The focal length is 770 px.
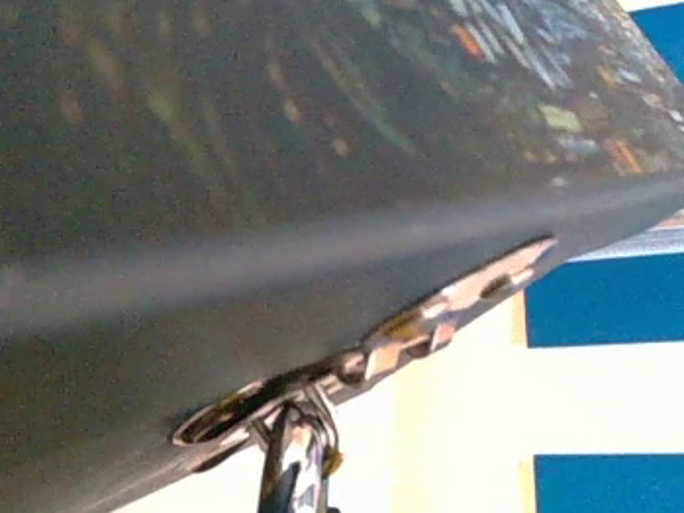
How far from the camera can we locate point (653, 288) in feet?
2.62

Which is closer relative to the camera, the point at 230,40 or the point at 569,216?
the point at 230,40

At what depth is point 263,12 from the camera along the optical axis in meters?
0.07

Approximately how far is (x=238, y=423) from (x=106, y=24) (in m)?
0.04

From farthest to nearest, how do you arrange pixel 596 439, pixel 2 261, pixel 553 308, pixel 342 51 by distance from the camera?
pixel 553 308, pixel 596 439, pixel 342 51, pixel 2 261

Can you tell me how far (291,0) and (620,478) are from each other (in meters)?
0.73

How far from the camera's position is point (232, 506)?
346 mm

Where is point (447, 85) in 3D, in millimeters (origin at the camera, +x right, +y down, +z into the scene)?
(10, -17, 78)

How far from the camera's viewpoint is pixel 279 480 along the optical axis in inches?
2.90

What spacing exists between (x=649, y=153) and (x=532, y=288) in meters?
0.75

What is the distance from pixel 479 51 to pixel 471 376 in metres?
0.73

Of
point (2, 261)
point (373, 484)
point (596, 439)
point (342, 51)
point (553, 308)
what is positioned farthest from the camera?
point (553, 308)

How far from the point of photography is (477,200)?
0.07 metres

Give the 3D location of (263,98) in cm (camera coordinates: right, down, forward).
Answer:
(-0.6, -1.2, 6.2)

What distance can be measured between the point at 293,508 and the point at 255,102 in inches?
1.51

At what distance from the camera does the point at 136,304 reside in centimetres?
4.9

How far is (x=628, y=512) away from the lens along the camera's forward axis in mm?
694

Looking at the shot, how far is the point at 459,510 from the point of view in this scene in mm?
725

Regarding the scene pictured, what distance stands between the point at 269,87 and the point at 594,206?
0.04 meters

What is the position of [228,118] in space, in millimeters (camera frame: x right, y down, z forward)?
(-9, -10, 59)

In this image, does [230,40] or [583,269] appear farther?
[583,269]

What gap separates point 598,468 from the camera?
2.360 feet

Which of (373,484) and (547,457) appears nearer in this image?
(373,484)
